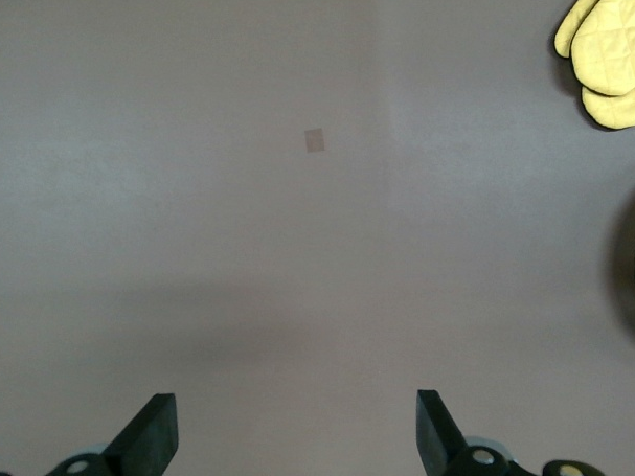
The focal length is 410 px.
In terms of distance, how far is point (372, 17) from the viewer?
1.742 feet

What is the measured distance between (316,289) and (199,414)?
0.819 ft

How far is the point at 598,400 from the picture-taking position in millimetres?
546

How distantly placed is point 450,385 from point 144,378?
43.3cm

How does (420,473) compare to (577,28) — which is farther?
(420,473)

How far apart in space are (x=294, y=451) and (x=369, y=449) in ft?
0.353

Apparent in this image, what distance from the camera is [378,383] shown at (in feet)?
1.839

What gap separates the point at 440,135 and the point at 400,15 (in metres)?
0.165

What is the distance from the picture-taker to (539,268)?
53.9 cm

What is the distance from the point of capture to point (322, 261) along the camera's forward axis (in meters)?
0.554

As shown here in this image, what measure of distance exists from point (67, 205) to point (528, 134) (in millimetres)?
635

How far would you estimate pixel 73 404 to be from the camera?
58.6cm

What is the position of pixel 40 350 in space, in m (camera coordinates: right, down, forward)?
(-0.400, 0.163, 0.583)

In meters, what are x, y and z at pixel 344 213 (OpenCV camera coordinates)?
(0.037, -0.032, 0.548)

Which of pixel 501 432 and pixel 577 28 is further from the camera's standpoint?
pixel 501 432

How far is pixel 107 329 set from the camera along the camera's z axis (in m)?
0.576

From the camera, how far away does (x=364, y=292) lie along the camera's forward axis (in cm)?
55.4

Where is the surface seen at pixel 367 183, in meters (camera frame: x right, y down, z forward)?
(0.067, -0.073, 0.544)

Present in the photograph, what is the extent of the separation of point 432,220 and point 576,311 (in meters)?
0.234

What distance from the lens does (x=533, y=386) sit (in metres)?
0.549
